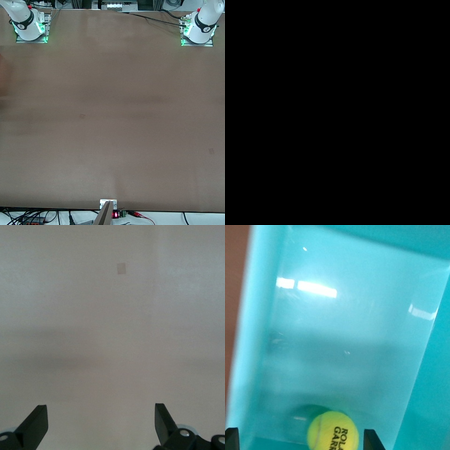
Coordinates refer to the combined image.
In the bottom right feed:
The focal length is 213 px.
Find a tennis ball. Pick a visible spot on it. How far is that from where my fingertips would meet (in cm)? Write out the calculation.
Where the fingertips would meet: pixel (303, 434), depth ≈ 16.4 cm
Tennis ball: pixel (332, 437), depth ≈ 27.1 cm
Ahead = object depth - fingertip depth = 27.1 - 16.4 = 10.7 cm
Right of the fingertips ≈ 3.1 cm
Down from the fingertips ≈ 4.3 cm
Total distance = sqrt(ahead^2 + right^2 + down^2) = sqrt(10.7^2 + 3.1^2 + 4.3^2) = 11.9 cm
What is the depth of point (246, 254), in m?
0.259
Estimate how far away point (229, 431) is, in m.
0.140
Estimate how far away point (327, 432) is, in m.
0.272
